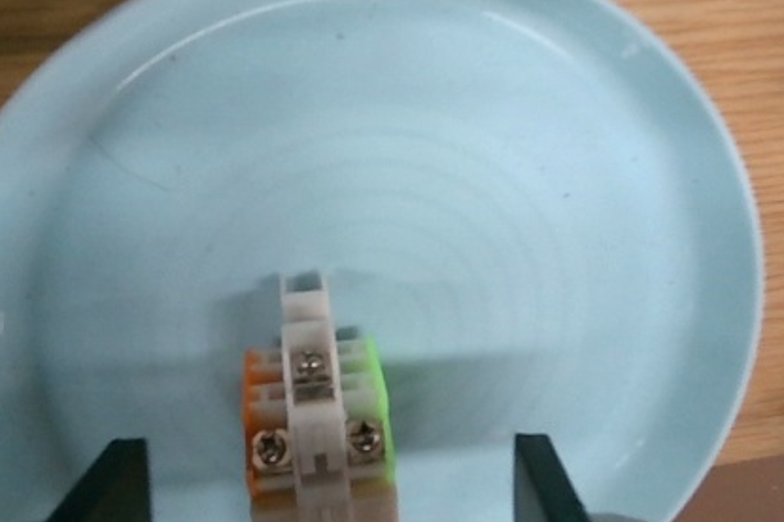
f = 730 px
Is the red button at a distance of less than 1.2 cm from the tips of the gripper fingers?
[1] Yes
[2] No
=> [2]
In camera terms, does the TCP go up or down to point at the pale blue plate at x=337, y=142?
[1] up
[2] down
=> [1]
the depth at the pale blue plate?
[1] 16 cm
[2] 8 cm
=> [1]
